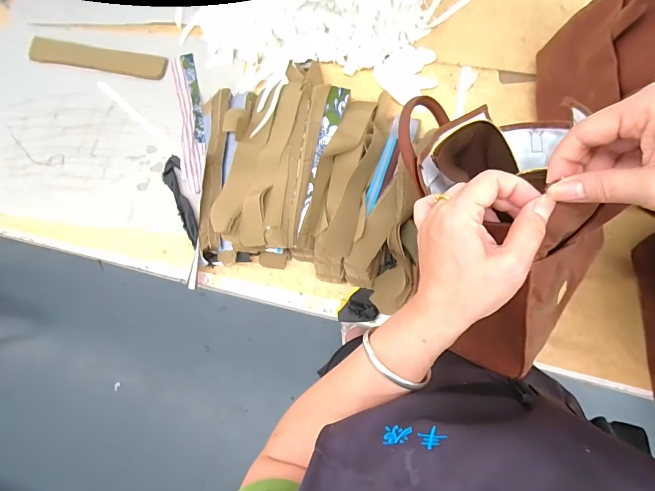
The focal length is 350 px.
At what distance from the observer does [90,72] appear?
24.30 inches

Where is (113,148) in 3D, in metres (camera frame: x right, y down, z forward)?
(-0.365, -0.165, 0.605)

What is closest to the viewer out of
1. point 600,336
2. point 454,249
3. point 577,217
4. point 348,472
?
point 348,472

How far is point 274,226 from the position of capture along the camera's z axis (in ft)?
1.64

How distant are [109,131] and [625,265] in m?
0.85

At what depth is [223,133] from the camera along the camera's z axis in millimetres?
555

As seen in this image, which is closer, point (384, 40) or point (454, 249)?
point (454, 249)

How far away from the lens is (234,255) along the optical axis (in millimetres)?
527

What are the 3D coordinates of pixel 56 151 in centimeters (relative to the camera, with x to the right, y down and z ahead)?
(-46.3, -16.1, 60.6)

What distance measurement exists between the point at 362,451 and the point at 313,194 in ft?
1.21

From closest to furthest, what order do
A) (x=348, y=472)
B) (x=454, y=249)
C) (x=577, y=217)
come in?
(x=348, y=472), (x=454, y=249), (x=577, y=217)

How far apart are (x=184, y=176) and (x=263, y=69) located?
0.23m

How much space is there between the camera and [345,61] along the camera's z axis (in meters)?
0.59

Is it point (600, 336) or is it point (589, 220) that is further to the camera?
point (600, 336)

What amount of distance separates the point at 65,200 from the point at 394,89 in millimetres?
559

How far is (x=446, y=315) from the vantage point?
0.24m

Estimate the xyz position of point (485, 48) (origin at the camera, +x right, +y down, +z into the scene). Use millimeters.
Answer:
(261, -325, 585)

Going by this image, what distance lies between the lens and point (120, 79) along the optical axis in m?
0.62

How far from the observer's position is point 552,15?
58.3 centimetres

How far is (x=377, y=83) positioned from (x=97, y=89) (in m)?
0.48

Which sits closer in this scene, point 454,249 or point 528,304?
point 454,249

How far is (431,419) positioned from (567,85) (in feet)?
1.67

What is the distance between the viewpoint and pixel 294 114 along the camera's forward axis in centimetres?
54.2
